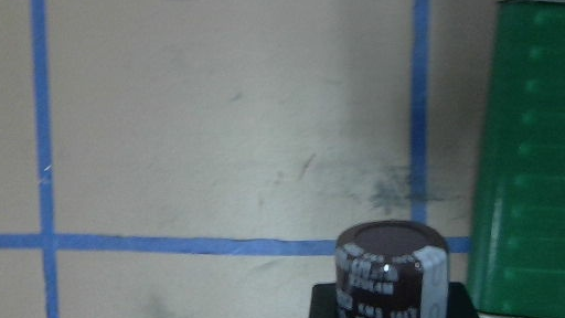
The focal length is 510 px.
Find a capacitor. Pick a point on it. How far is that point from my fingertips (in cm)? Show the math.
Where the fingertips would meet: pixel (386, 314), depth: about 16.0 cm
Capacitor: pixel (392, 264), depth: about 13.1 cm
Forward = object depth - fingertip depth = 13.1 - 16.0 = -2.9 cm
Right of the fingertips: about -0.1 cm
Down from the fingertips: about -2.4 cm
Total distance = sqrt(forward^2 + right^2 + down^2) = sqrt((-2.9)^2 + (-0.1)^2 + (-2.4)^2) = 3.8 cm
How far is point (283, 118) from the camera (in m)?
0.316
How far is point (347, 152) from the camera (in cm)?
31.6
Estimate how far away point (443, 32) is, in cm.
30.6
